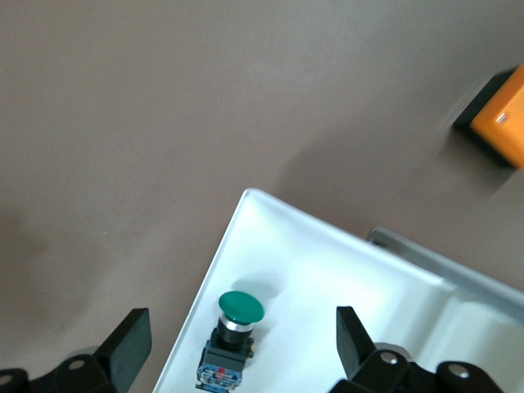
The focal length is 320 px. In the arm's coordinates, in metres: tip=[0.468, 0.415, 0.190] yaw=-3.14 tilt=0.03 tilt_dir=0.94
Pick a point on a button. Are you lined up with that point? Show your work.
Button: at (233, 328)
Going straight down, the gripper lands at: (252, 249)
Offset right in the picture ≈ -0.014 m
Offset up in the picture ≈ -0.054 m
Picture right, in the arm's axes = (cos(yaw), sin(yaw)) = (cos(-3.14), sin(-3.14)) = (-1.000, -0.002)
Picture up, in the arm's axes = (-sin(yaw), cos(yaw)) = (0.002, -1.000)
Move = offset right × picture right + offset up × picture up = -0.014 × (-1.000, -0.002) + (-0.054) × (0.002, -1.000) = (0.014, 0.054) m
Target = tip + move = (0.468, 0.415) + (0.014, 0.054) = (0.482, 0.469) m
Length of the move = √(0.014² + 0.054²) = 0.056 m
Lined up (within 0.02 m)? 0.056 ≥ 0.02, so no
